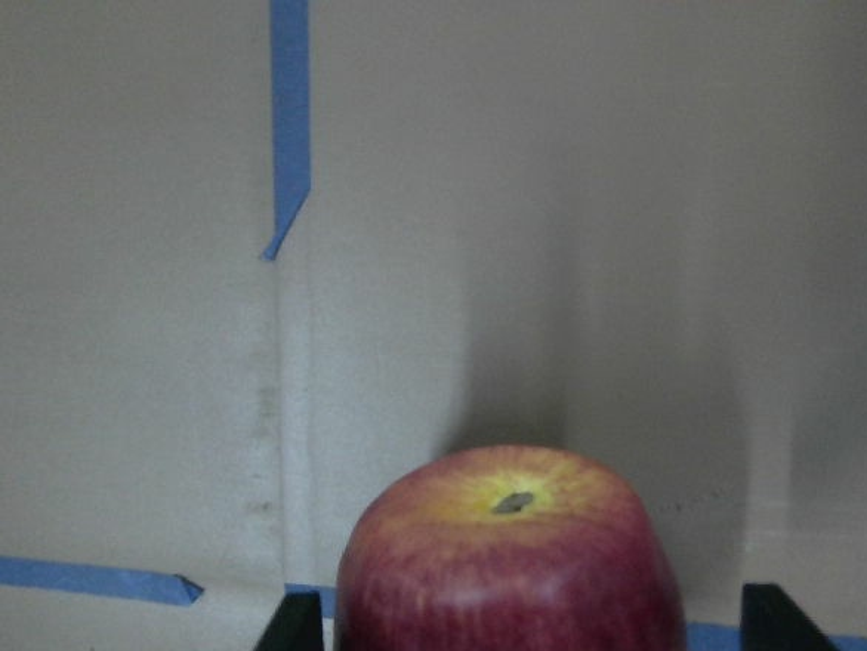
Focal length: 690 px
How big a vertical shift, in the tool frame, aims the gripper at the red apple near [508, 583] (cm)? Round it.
Up: 2 cm
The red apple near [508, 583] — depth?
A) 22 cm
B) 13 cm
B
